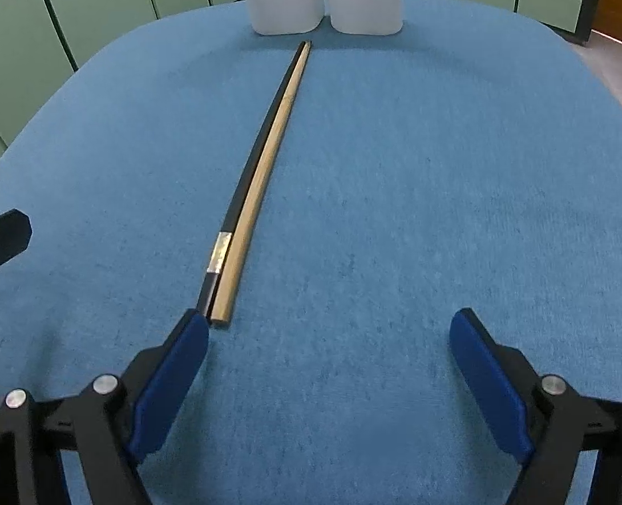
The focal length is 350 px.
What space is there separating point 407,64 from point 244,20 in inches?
7.92

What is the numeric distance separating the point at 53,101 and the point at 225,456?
39.0 centimetres

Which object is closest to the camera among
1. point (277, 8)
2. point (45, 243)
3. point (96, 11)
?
point (45, 243)

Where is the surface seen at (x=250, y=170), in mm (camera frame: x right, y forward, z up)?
(-31, 171, 41)

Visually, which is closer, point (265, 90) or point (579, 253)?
point (579, 253)

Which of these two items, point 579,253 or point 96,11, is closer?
point 579,253

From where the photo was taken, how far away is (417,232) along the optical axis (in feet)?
0.472

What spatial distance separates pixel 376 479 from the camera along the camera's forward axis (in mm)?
95

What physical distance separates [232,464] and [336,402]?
1.68 inches

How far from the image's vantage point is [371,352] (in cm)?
11.9

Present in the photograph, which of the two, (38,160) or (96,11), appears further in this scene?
(96,11)

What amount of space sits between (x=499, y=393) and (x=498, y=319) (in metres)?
0.051

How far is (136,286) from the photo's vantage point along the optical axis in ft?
0.475

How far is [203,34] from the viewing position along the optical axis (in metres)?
0.303

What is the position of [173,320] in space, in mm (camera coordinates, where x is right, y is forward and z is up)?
(-56, 134, -29)

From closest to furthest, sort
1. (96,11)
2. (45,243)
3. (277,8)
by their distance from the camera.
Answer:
(45,243), (277,8), (96,11)

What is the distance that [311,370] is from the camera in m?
0.118

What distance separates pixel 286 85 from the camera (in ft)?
0.703

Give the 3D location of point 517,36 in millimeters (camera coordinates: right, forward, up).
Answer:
(202, 251, 208)

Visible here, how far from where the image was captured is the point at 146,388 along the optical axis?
0.074 m

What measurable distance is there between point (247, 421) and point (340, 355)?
4.1 centimetres

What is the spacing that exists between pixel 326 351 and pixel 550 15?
2.104 meters

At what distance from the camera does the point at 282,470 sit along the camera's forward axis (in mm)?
100
